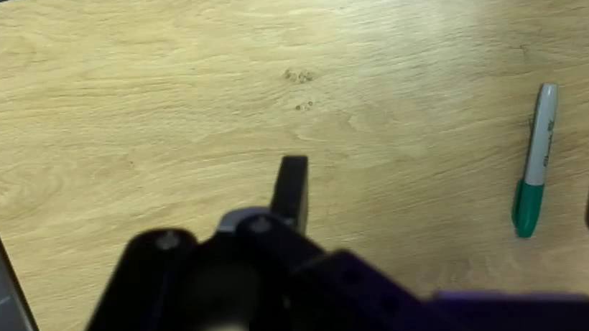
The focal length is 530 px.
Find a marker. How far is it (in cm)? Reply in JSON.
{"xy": [536, 156], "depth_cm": 44.2}
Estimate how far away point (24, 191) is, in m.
0.487
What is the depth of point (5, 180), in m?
0.485
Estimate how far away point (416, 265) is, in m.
0.483
